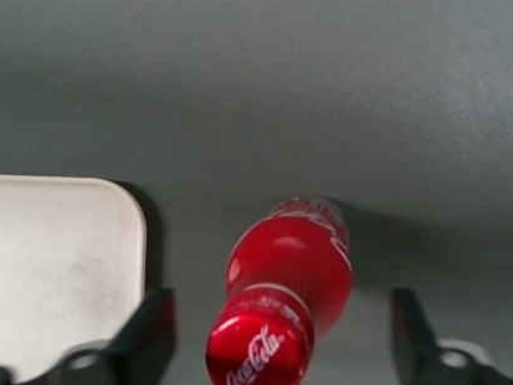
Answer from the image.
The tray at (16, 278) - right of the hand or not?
No.
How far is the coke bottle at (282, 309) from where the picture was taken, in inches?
5.2
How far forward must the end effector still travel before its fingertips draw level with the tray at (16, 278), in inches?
5.6
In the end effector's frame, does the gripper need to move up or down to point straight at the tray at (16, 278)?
down
